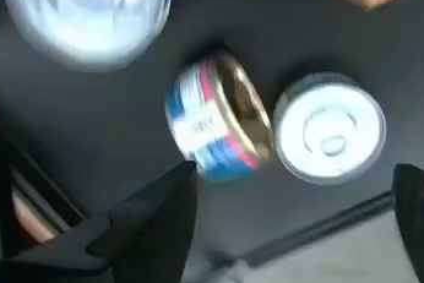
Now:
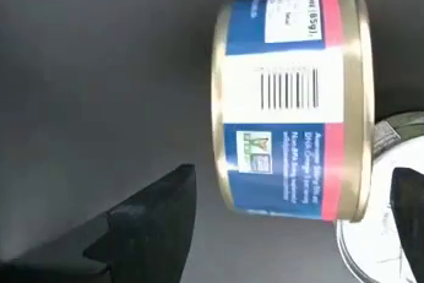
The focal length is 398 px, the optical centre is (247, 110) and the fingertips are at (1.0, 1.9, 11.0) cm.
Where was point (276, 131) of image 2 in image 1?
[207, 145]
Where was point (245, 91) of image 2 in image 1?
[187, 133]
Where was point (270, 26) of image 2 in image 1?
[184, 100]
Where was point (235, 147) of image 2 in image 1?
[195, 157]
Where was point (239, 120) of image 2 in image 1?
[191, 147]
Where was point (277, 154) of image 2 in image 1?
[214, 154]
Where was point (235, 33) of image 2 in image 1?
[172, 108]
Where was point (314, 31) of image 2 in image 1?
[201, 96]
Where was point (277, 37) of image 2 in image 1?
[188, 105]
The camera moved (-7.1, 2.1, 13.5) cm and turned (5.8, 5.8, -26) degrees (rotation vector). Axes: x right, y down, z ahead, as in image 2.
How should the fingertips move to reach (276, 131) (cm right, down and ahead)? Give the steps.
In image 1: (207, 145)
Lens distortion: small
Without the rotation = (207, 145) rotated by (-5.8, -5.8, 26) degrees = (146, 155)
Parallax in x = 146 - 276 = -130 px
Pixels from centre = 146 - 247 = -101 px
Depth = (focal length * move right - pixels from centre * move ahead) / parallax = (398 * (-7.1) - (-101) * 13.5) / (-130) = (-2825.8 - (-1363.5)) / (-130) = -1462.3 / (-130) = 11.2 cm
Right of the camera = (x - centre x) * depth / focal length = (276 - 247) * 11.2 / 398 = 0.8 cm
Down from the camera = (y - centre y) * depth / focal length = (131 - 110) * 11.2 / 398 = 0.6 cm
From the fingertips = (right, down, depth) - fingertips = (0.8, 0.6, 11.2) - (1.0, 1.9, 11.0) = (-0.2, -1.3, 0.2) cm
Is that point where the fingertips would close? maybe
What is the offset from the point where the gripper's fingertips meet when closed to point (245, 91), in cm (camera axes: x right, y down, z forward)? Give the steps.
In image 1: (187, 133)
Lens distortion: small
Without the rotation = (187, 133) rotated by (-5.8, -5.8, 26) degrees = (132, 135)
Parallax in x = 132 - 245 = -113 px
Pixels from centre = 132 - 247 = -115 px
Depth = (focal length * move right - pixels from centre * move ahead) / parallax = (398 * (-7.1) - (-115) * 13.5) / (-113) = (-2825.8 - (-1552.5)) / (-113) = -1273.3 / (-113) = 11.3 cm
Right of the camera = (x - centre x) * depth / focal length = (245 - 247) * 11.3 / 398 = -0.1 cm
Down from the camera = (y - centre y) * depth / focal length = (91 - 110) * 11.3 / 398 = -0.5 cm
From the fingertips = (right, down, depth) - fingertips = (-0.1, -0.5, 11.3) - (1.0, 1.9, 11.0) = (-1.1, -2.4, 0.3) cm
Is that point where the fingertips would close? no
